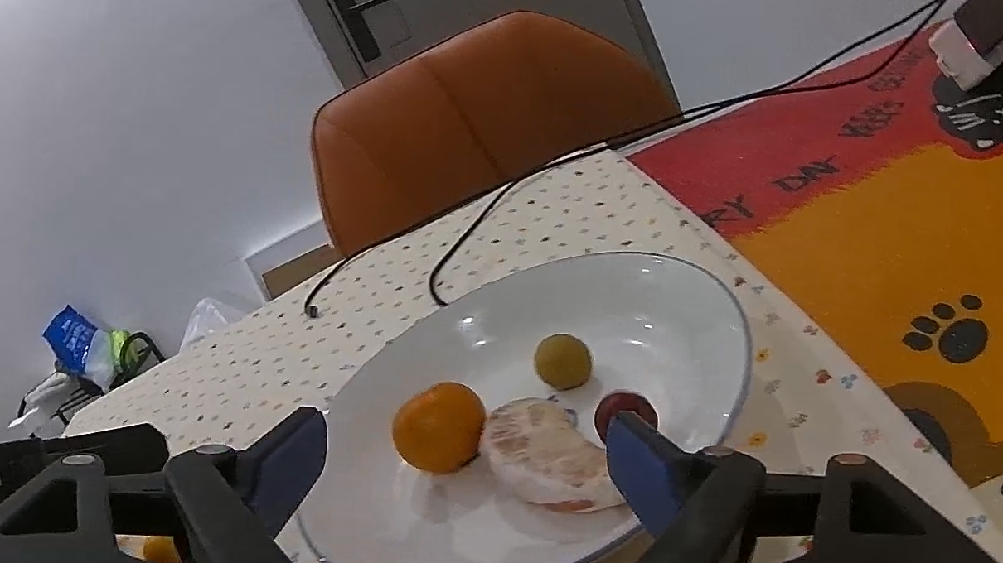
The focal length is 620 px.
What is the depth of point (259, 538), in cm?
6.8
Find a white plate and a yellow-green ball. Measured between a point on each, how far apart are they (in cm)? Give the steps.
White plate: at (664, 328), depth ≈ 27.6 cm
Yellow-green ball: at (563, 362), depth ≈ 28.4 cm
Gap in the image plane ≈ 4.9 cm
Depth gap = 28.4 - 27.6 = 0.8 cm
Straight-line distance = √(gap in the image plane² + depth gap²) = √(4.9² + 0.8²) = 5.0 cm
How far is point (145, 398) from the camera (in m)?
0.577
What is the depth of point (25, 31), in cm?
151.1
